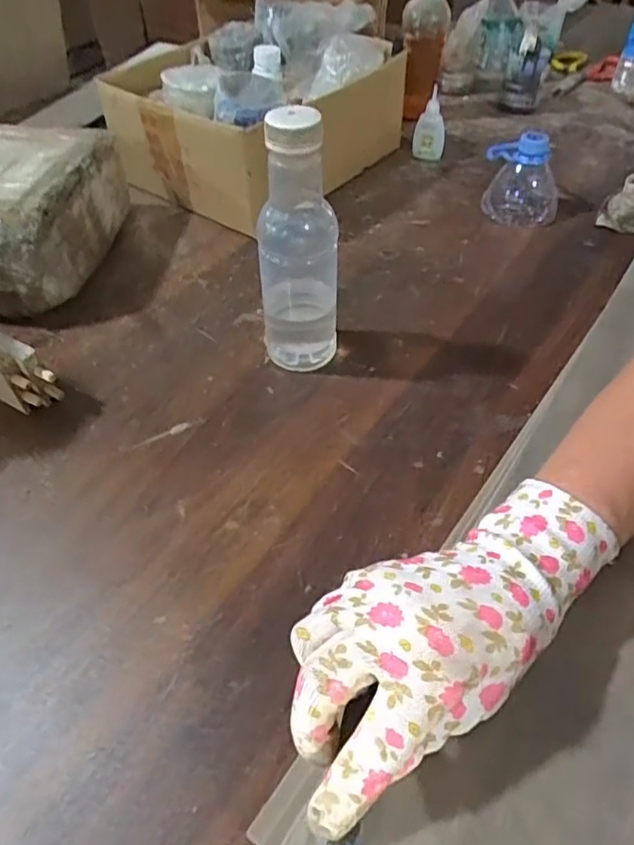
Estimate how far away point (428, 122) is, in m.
0.780
